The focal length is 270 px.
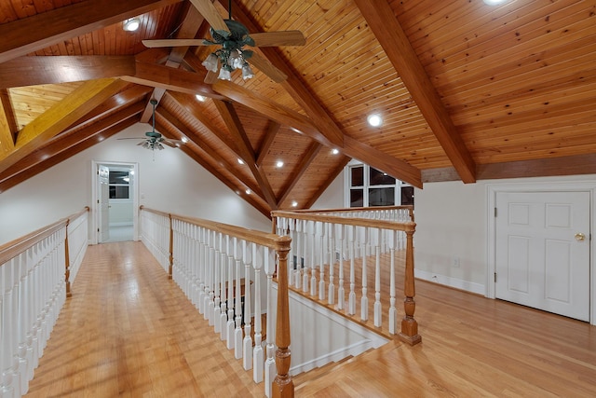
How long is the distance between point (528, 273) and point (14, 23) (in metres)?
5.25

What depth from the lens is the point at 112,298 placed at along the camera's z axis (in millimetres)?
3197

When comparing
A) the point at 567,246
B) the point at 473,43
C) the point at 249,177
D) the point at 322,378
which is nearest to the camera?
the point at 322,378

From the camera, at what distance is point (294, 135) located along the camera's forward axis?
605 cm

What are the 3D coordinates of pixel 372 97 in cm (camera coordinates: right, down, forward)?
(90, -123, 330)

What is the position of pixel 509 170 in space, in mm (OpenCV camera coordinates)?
(2498, -340, 3205)

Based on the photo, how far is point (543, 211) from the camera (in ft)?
9.77

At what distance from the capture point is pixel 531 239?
305cm

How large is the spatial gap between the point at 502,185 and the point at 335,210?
7.44 ft

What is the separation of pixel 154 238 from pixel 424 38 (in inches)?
209

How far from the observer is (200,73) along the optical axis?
14.5 feet

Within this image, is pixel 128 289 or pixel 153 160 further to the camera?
pixel 153 160

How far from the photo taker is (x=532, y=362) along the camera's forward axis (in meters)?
2.03

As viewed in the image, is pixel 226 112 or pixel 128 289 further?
pixel 226 112

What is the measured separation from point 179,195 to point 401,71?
7368mm

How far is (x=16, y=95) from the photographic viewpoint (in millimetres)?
3510

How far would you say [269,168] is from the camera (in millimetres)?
6793

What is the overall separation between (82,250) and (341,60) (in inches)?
219

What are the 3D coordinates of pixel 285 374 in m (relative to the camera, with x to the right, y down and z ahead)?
(-0.07, 0.94, 1.46)

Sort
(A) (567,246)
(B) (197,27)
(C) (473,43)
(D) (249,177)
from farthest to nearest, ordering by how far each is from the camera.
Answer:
1. (D) (249,177)
2. (B) (197,27)
3. (A) (567,246)
4. (C) (473,43)

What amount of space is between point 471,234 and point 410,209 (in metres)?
2.15

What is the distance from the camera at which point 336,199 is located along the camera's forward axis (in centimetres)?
824

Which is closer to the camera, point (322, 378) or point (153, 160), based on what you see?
point (322, 378)
